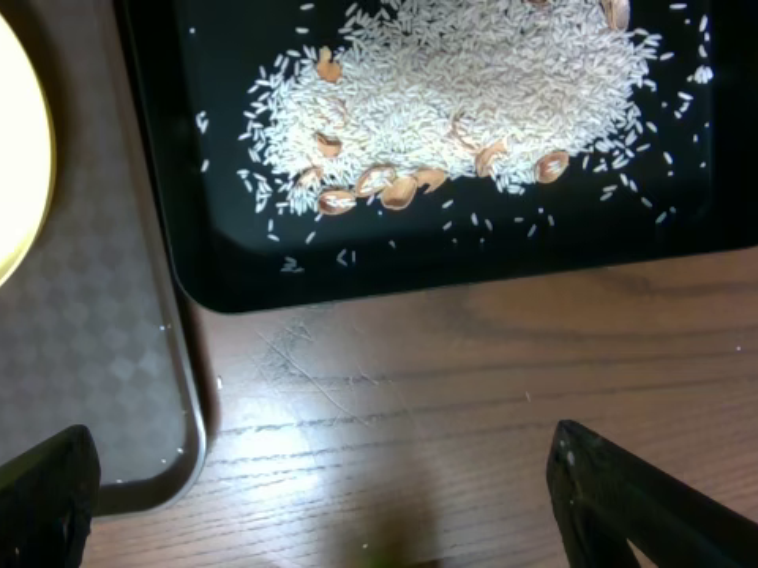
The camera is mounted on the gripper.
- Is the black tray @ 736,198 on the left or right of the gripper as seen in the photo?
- Right!
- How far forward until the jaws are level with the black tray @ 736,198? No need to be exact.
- Still 17 cm.
